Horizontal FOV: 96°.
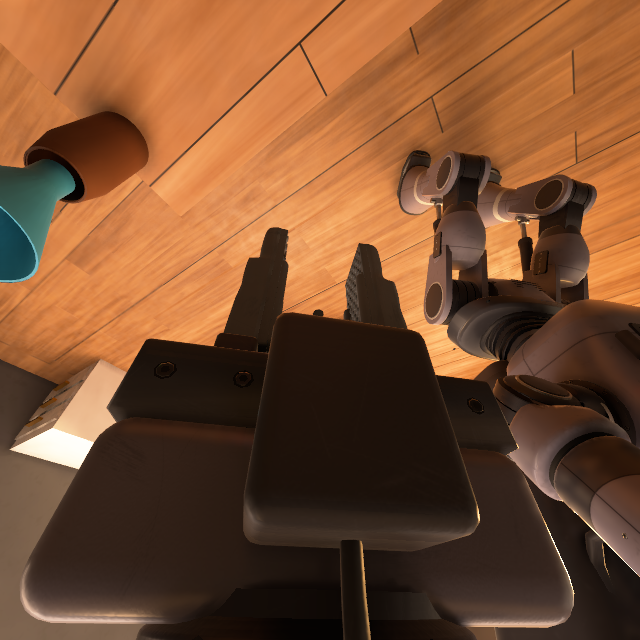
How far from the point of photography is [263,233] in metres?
1.36

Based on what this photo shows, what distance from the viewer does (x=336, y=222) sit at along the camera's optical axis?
4.328ft

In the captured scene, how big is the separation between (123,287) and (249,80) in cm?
161.6

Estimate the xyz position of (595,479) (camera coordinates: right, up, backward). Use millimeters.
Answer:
(236, -137, -245)

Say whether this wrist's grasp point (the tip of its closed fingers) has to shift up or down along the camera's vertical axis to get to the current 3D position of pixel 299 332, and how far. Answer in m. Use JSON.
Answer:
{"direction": "down", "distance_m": 0.035}

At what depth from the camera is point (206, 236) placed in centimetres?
138.1

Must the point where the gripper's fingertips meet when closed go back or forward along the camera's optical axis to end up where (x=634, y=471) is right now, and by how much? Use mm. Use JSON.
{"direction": "forward", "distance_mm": 78}

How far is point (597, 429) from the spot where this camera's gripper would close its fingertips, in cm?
33.3

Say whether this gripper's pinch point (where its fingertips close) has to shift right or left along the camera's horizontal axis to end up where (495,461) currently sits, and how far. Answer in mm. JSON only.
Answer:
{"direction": "right", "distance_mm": 41}

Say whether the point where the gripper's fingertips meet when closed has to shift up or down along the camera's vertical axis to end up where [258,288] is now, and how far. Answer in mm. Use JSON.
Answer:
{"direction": "down", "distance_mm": 21}

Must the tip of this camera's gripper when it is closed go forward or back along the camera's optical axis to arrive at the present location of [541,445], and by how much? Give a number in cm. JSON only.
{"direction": "forward", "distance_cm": 13.5}

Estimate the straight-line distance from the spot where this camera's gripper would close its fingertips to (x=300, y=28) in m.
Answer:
0.35

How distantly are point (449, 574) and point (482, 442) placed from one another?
0.097 ft

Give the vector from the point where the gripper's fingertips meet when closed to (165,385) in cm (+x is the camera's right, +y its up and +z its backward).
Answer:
(-3.4, -4.8, 9.1)

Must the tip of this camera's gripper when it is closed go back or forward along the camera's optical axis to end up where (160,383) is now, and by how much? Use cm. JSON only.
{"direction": "back", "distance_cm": 9.1}

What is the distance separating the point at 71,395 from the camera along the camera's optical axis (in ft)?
6.19

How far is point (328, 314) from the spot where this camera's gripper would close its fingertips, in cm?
158.0

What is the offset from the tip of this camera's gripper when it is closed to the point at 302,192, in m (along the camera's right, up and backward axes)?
(-0.074, 0.513, -1.072)

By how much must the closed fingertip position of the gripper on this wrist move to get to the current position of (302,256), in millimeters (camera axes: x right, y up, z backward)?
(-88, 289, -1296)

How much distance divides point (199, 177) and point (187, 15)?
178mm
